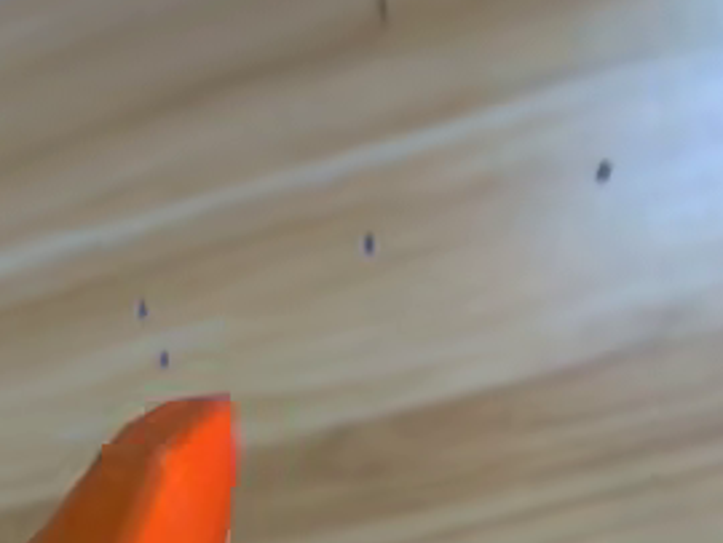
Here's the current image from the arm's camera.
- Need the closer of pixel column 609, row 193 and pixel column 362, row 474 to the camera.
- pixel column 609, row 193
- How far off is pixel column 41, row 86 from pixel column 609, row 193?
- 0.152 m
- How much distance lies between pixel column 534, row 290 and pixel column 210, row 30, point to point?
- 0.109 m
